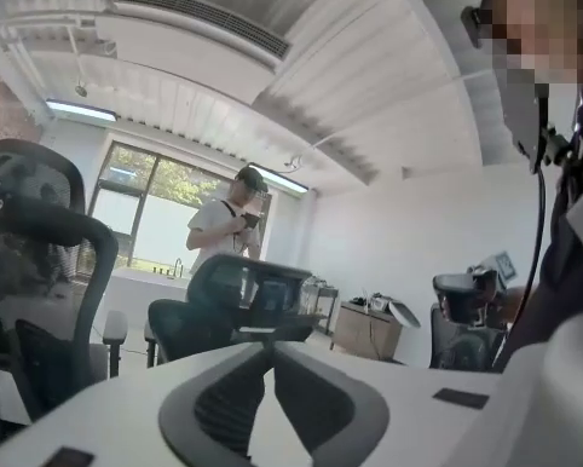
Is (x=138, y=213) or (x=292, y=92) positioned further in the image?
(x=138, y=213)

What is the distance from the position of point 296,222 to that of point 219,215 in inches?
186.73

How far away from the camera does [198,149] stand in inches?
162.68

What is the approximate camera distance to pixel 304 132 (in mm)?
3278

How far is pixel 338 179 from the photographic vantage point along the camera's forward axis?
16.361 ft

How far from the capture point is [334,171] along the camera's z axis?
4.59 metres

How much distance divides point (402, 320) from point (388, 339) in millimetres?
512

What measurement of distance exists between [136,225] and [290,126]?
420.8 cm

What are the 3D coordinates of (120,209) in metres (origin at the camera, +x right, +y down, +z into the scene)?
(-4.161, -0.671, 3.421)

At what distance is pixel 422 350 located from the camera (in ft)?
8.52

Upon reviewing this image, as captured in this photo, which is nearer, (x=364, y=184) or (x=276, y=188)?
(x=364, y=184)

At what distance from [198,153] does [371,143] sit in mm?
3970

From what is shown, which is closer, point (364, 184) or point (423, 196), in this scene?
point (423, 196)

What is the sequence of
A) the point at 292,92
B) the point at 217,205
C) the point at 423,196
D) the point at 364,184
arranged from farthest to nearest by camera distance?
the point at 364,184 → the point at 423,196 → the point at 292,92 → the point at 217,205

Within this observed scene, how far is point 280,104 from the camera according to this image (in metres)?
2.78

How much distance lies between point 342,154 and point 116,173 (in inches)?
214.83

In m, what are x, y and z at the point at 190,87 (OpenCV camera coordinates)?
(-1.455, -2.250, 2.153)

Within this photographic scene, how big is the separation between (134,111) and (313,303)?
592.5 cm

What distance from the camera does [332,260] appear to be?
4.83 metres

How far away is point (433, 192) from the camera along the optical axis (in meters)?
3.28

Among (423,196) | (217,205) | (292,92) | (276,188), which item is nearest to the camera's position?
(217,205)

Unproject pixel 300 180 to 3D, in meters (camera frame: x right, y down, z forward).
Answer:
(0.284, -1.594, 5.493)

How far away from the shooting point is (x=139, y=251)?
3.66 meters
